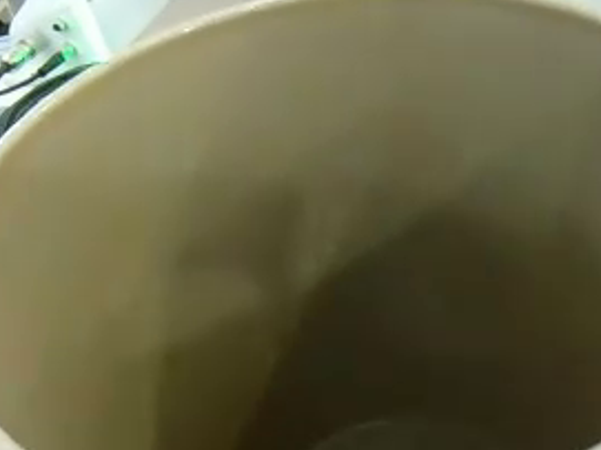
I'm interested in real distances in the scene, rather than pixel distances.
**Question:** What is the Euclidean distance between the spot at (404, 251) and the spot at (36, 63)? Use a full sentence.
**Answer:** The Euclidean distance from the spot at (404, 251) to the spot at (36, 63) measures 750 mm.

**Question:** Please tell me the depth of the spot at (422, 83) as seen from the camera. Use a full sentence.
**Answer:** The camera sees the spot at (422, 83) at a depth of 125 mm.

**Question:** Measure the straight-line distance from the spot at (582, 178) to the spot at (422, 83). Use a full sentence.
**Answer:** As the crow flies, the spot at (582, 178) to the spot at (422, 83) is 29 mm.

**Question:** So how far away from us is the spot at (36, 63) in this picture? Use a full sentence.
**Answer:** From where the picture was taken, the spot at (36, 63) is about 808 mm away.

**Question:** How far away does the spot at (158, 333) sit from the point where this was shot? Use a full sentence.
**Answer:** The spot at (158, 333) is at a depth of 129 mm.

